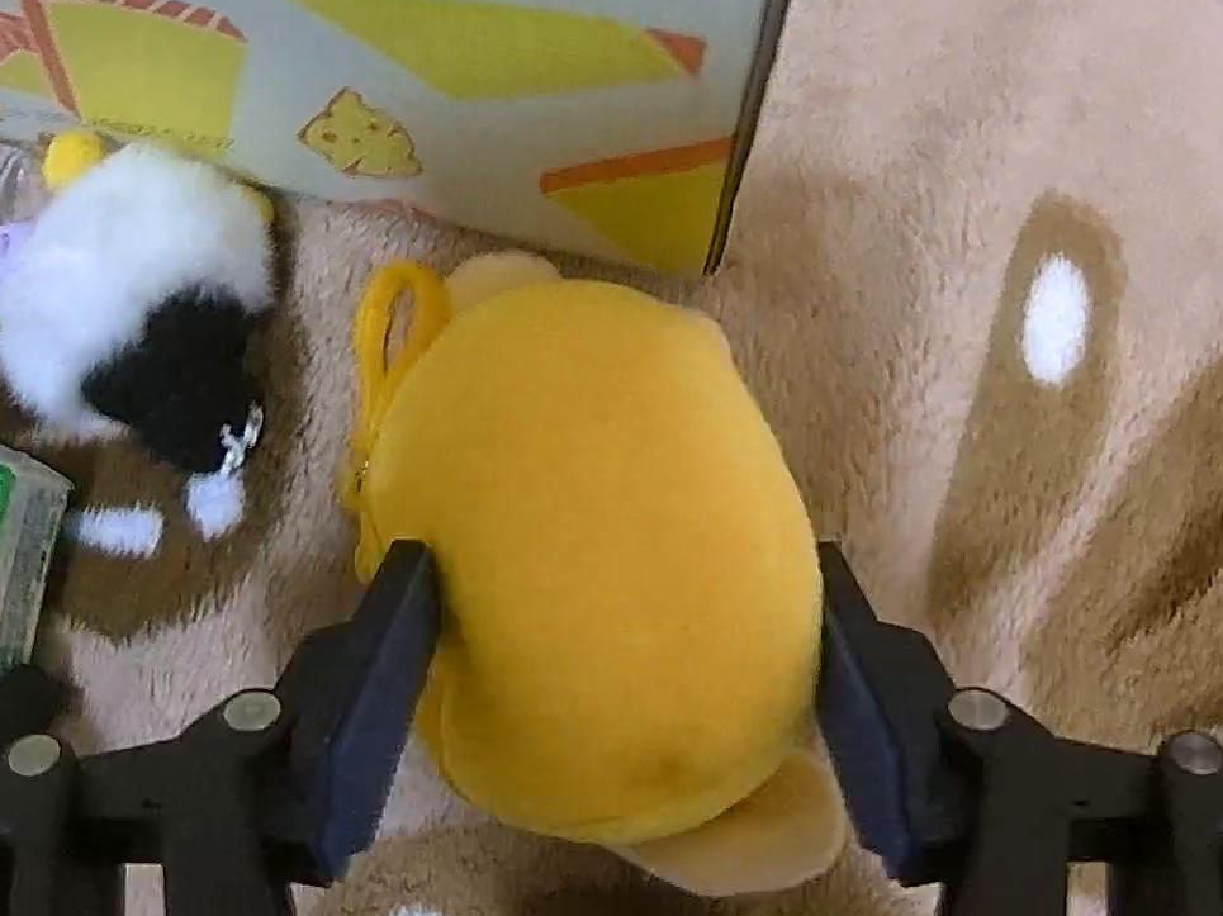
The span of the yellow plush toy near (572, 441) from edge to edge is 51 mm.
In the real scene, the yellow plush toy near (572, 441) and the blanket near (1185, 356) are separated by 147 mm, point to point.
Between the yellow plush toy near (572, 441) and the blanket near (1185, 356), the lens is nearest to the yellow plush toy.
